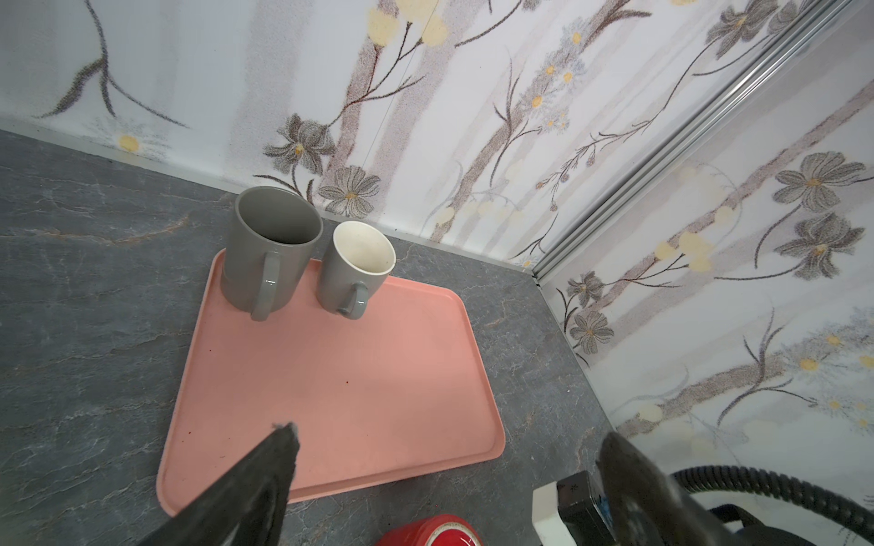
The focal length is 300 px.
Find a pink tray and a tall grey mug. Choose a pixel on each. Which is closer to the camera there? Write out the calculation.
Pink tray: pixel (378, 383), depth ≈ 38.4 cm
Tall grey mug: pixel (271, 224), depth ≈ 34.2 cm
Depths: 34.2 < 38.4
Closer: tall grey mug
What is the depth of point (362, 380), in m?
0.38
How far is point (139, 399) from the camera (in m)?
0.26
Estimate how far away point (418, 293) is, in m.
0.53
